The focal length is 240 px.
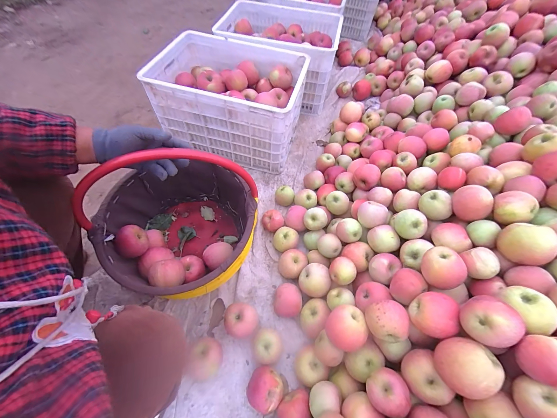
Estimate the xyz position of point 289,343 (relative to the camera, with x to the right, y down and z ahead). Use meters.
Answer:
(0.030, 0.349, 0.616)

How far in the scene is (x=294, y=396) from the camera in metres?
0.52

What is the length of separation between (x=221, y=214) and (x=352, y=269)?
447mm

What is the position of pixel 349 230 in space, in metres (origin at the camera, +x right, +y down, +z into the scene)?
(0.191, 0.058, 0.640)

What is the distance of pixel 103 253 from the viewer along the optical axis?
528 millimetres

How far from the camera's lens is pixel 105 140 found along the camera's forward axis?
1.337 ft

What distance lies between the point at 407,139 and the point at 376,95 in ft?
1.87

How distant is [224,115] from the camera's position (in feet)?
2.46

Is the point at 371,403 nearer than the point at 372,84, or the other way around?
the point at 371,403

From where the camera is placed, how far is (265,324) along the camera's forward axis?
0.63 metres

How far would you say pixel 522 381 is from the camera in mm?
361

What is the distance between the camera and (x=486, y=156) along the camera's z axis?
70.8 cm

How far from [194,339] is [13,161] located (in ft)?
1.63

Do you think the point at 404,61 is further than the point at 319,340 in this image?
Yes

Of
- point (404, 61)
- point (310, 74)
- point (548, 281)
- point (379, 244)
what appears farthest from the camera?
point (404, 61)

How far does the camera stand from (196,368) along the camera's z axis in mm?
505

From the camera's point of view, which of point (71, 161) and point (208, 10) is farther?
point (208, 10)

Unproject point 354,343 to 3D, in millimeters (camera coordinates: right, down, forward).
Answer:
(153, 271, 477)

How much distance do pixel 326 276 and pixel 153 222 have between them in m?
0.55

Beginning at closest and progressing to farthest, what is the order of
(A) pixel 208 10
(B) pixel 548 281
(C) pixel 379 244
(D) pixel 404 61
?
1. (B) pixel 548 281
2. (C) pixel 379 244
3. (D) pixel 404 61
4. (A) pixel 208 10

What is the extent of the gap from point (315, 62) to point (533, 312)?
0.96 metres

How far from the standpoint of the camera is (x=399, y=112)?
3.353ft

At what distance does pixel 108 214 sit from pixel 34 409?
19.76 inches
